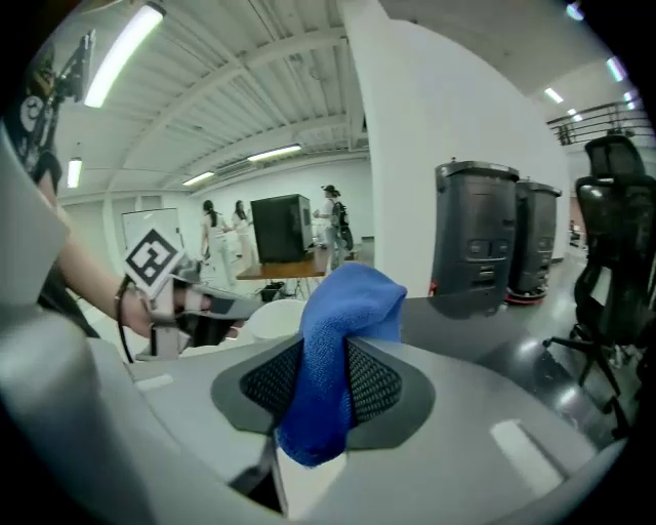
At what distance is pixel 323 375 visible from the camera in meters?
0.087

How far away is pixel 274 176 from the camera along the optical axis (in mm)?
4042

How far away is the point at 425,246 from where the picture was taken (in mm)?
614

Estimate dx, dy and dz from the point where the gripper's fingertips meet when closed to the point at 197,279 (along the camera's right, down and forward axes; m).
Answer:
(-0.162, -0.028, 0.060)

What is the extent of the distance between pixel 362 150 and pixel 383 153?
11.596 ft

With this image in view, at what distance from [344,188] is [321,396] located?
4.467 meters

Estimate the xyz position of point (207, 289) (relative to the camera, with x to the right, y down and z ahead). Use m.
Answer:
(-0.146, 0.036, 0.160)

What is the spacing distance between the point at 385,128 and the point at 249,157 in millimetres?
3502

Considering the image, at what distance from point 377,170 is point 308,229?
753mm

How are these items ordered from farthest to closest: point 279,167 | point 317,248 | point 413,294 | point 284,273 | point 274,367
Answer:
point 279,167 → point 317,248 → point 284,273 → point 413,294 → point 274,367

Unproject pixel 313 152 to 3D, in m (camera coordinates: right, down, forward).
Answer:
(-0.373, -2.886, 3.644)

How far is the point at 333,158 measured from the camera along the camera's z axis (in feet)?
11.577

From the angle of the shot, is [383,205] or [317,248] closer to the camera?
[383,205]

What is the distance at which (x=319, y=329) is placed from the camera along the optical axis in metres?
0.092

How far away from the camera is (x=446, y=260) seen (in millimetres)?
831

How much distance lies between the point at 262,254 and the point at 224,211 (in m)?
4.617

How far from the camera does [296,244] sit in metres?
1.100

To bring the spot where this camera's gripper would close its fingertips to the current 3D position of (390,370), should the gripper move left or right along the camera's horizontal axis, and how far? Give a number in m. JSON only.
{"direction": "right", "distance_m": 0.035}

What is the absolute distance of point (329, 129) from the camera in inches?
102.69

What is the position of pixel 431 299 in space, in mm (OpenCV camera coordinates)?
(237, 91, 310)

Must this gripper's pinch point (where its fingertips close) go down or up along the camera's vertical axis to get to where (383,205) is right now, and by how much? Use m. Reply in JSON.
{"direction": "up", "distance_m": 0.276}

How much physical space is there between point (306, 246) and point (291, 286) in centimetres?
148.5

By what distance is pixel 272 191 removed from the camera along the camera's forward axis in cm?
416.6

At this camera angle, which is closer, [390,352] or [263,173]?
[390,352]

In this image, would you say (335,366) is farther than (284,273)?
No

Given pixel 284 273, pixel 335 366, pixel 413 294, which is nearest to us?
pixel 335 366

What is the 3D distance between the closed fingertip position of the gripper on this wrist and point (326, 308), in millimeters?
23
